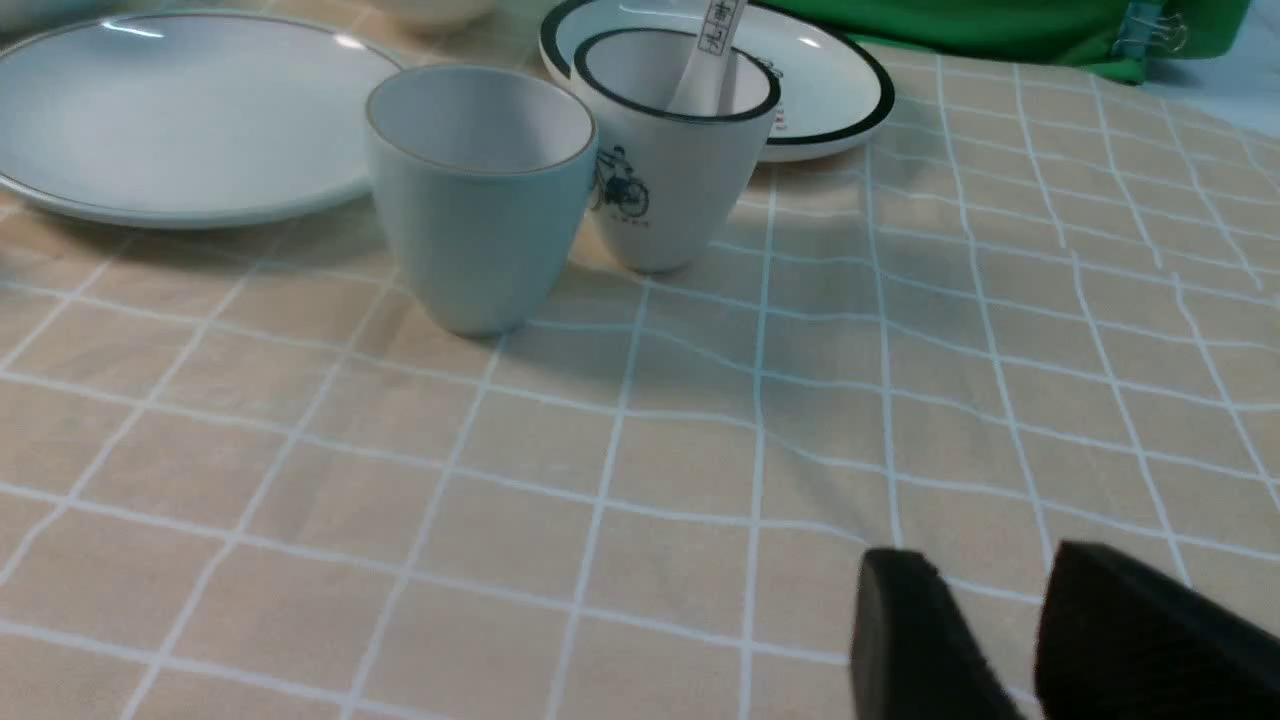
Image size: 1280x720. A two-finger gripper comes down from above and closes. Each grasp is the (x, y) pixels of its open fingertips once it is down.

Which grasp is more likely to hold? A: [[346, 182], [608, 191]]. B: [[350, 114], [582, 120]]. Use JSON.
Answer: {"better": "A", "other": "slips"}

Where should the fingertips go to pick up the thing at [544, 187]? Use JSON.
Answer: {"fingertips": [[356, 166], [610, 203]]}

